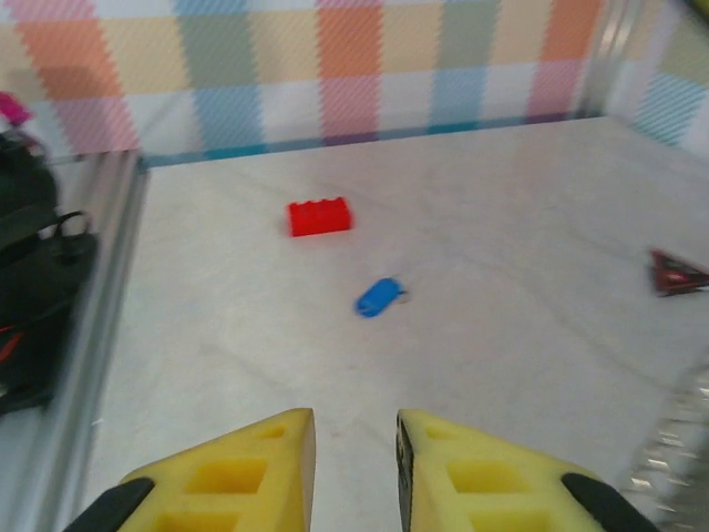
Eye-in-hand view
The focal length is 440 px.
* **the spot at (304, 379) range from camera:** 31.1 centimeters
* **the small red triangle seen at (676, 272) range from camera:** 38.6 centimeters
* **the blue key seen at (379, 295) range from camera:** 36.6 centimeters
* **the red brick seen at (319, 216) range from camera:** 44.2 centimeters
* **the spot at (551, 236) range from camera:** 44.2 centimeters
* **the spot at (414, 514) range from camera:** 7.0 centimeters
